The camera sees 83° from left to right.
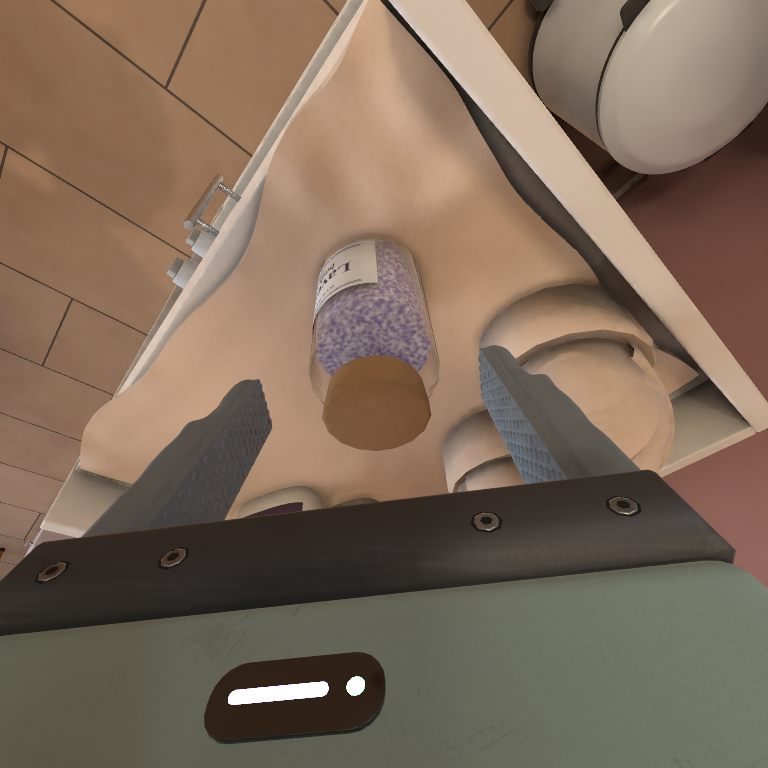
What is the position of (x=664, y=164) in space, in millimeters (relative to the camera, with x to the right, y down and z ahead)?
(402, -315, 617)

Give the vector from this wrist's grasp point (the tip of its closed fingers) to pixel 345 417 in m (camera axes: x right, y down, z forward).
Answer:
(-0.013, 0.013, 0.014)

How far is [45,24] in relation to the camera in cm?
74.5

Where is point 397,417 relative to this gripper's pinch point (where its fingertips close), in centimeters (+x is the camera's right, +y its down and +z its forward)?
(1.2, 1.3, 1.6)

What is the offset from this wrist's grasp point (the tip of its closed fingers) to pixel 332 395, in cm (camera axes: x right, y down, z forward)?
(-1.8, 0.3, 0.5)

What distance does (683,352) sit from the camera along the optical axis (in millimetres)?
356

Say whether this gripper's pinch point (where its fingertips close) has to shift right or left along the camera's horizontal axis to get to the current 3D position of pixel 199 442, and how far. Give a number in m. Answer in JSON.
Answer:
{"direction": "left", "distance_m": 0.052}

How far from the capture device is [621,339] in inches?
10.33

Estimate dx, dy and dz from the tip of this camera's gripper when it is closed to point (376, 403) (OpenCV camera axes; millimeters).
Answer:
(2, 7, 8)

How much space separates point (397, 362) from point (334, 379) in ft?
0.099

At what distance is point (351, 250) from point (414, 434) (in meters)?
0.116

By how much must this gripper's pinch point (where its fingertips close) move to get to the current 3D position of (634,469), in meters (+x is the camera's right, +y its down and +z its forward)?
(0.057, 0.016, -0.096)

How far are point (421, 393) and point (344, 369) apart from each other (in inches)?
1.45

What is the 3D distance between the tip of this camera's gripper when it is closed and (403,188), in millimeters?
130

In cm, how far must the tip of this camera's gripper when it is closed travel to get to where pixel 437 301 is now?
13.9

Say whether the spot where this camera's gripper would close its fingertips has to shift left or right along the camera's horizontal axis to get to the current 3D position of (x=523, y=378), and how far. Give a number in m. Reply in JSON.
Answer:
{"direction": "right", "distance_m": 0.051}

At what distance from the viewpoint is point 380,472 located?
445 millimetres

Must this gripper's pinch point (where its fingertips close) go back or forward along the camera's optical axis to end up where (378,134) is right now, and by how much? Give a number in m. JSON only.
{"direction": "forward", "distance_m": 0.042}

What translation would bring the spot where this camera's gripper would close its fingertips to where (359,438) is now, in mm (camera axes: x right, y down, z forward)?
(-7, 24, 25)

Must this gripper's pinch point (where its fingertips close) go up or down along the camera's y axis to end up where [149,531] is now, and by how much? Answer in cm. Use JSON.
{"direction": "down", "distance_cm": 2.4}
